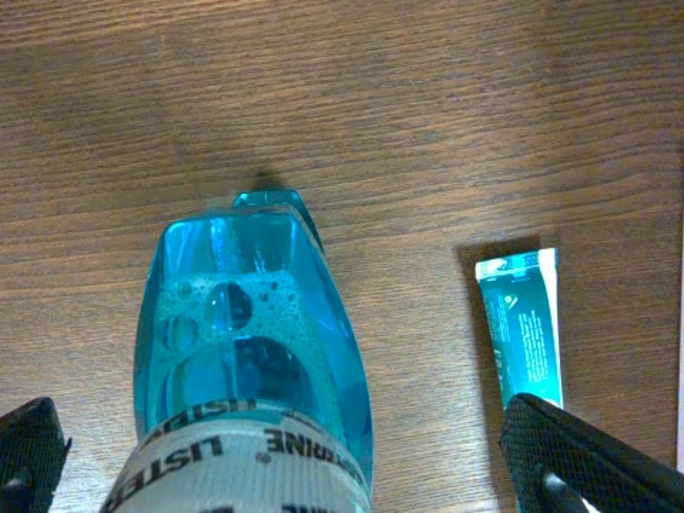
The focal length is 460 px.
Suppose the left side of the image were blacked out. Would the teal toothpaste tube be hidden?
[A] no [B] yes
[A]
Which way, left or right in the camera view, would the teal toothpaste tube need to slide to close the horizontal gap with the blue bottle at pixel column 247, row 339?
[A] right [B] left
[B]
